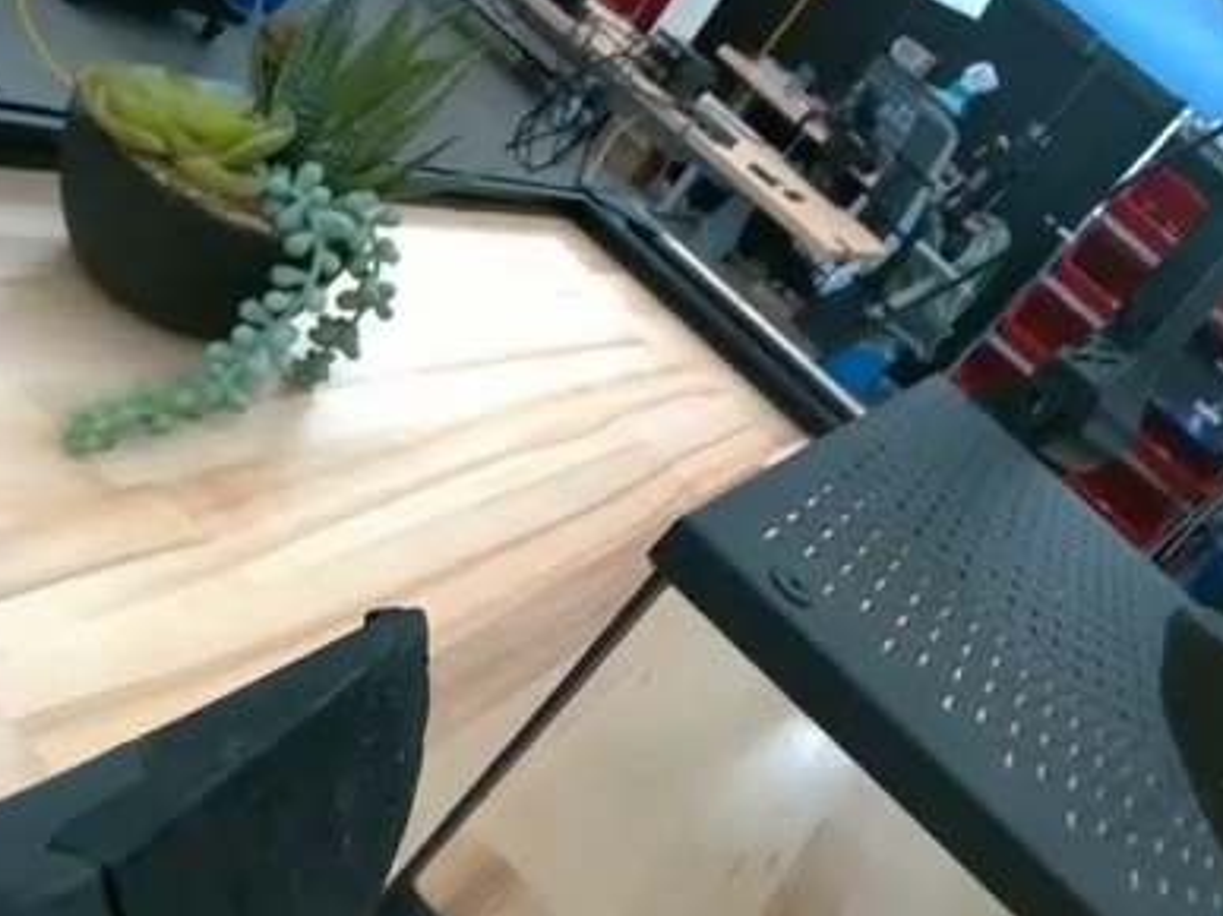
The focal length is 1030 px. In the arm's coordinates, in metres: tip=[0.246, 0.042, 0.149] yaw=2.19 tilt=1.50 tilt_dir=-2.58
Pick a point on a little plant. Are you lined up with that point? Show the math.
Little plant: pixel (298, 156)
Spot straight below the gripper: below the image
Error right in the image ≈ -0.133 m
Error up in the image ≈ 0.280 m
Image right, in the arm's axes = (cos(yaw), sin(yaw)) = (cos(2.19), sin(2.19)) = (-0.580, 0.814)
Image up, in the arm's axes = (-sin(yaw), cos(yaw)) = (-0.814, -0.580)
Move = error right · image right + error up · image up = -0.133 · (-0.580, 0.814) + 0.280 · (-0.814, -0.580) = (-0.151, -0.271) m
Goal = tip + move = (0.246, 0.042) + (-0.151, -0.271) = (0.095, -0.229) m
Distance to move = √((-0.151)² + (-0.271)²) = 0.310 m
Lined up (within 0.02 m)? 0.310 ≥ 0.02, so no
